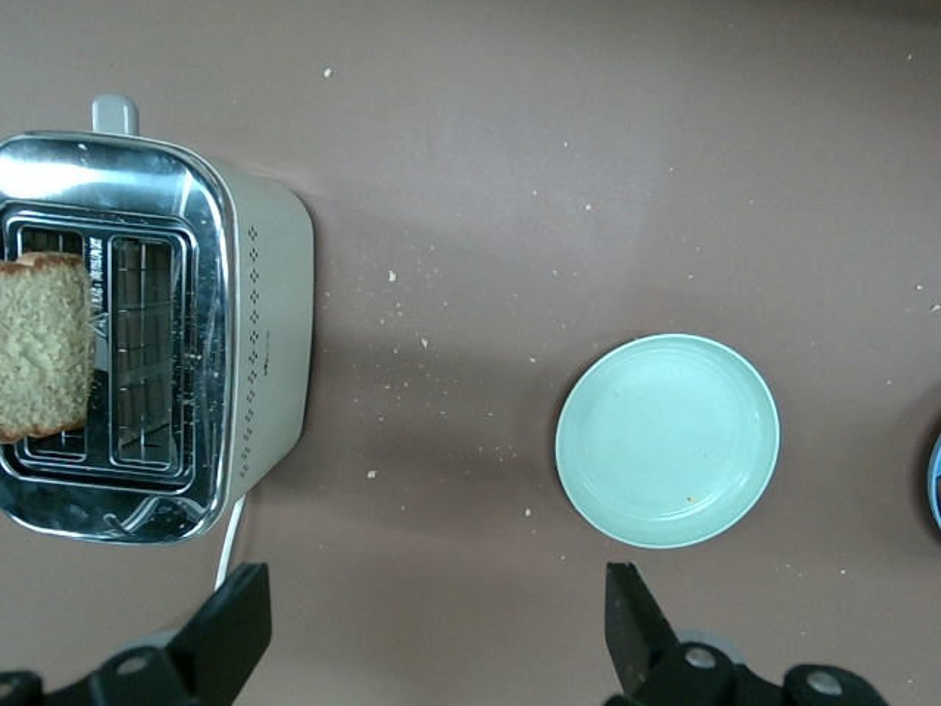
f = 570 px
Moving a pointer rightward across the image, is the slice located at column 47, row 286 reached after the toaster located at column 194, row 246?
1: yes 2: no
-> 2
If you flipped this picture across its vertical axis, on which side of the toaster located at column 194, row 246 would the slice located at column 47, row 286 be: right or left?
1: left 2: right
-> 2
